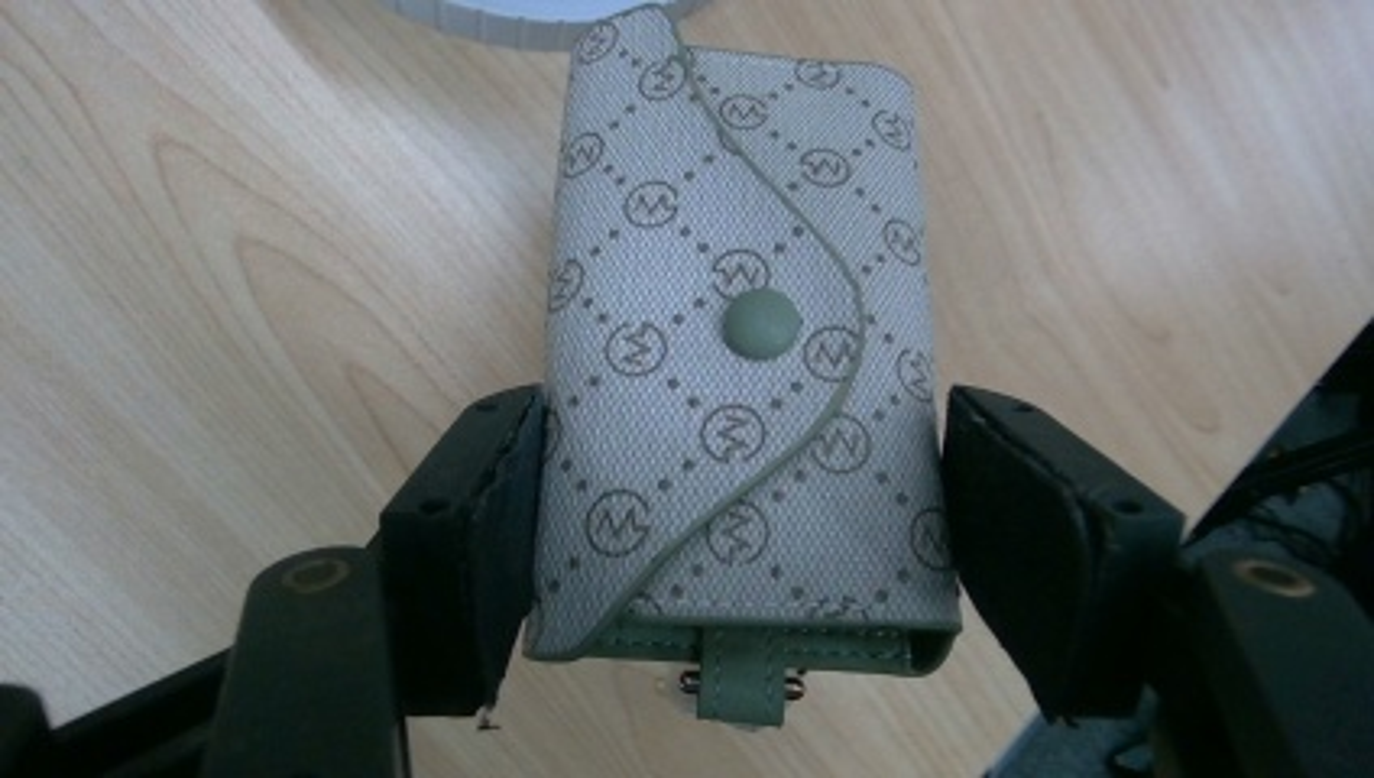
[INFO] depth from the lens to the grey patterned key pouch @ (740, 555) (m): 0.083
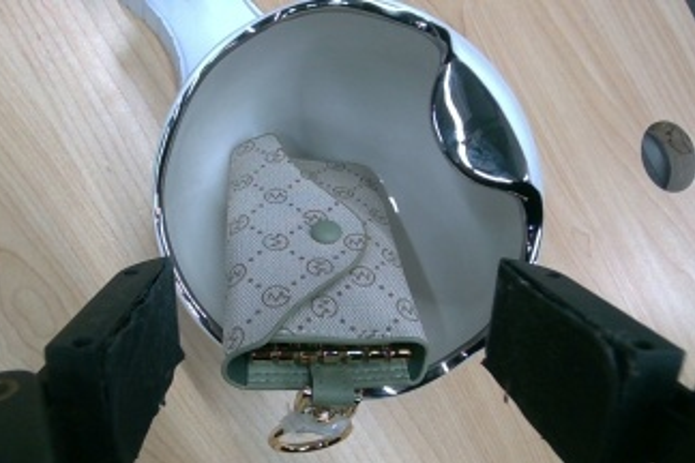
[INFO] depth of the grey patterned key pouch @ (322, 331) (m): 0.137
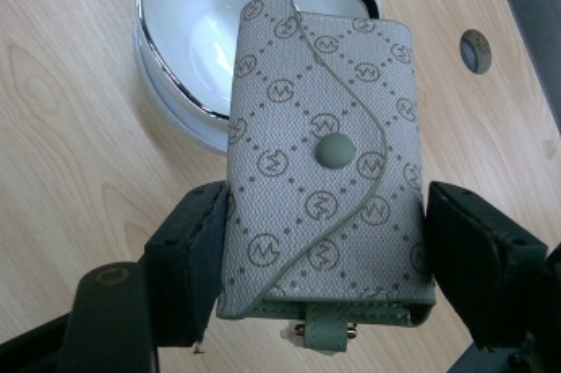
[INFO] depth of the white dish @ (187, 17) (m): 0.219
